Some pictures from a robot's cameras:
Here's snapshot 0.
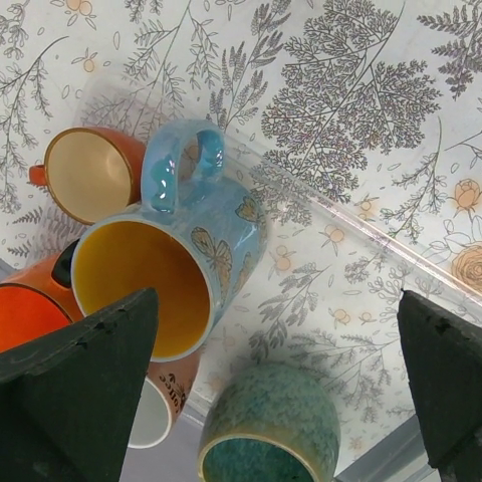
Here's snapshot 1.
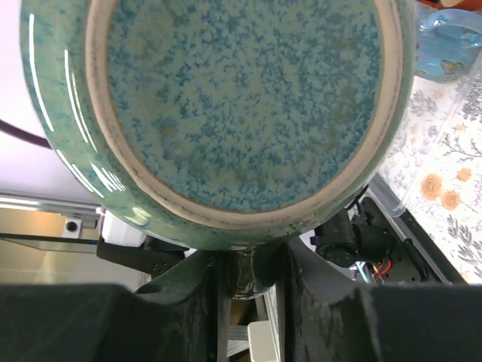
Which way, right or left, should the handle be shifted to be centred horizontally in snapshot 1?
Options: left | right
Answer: left
